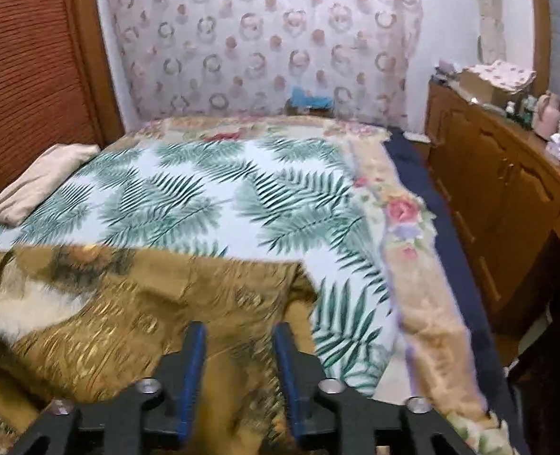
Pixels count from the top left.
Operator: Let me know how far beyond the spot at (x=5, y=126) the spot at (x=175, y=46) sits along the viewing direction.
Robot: approx. 114.1 cm
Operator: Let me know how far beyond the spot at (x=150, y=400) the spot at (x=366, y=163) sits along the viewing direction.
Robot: approx. 103.7 cm
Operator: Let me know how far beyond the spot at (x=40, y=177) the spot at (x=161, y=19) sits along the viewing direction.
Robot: approx. 126.5 cm
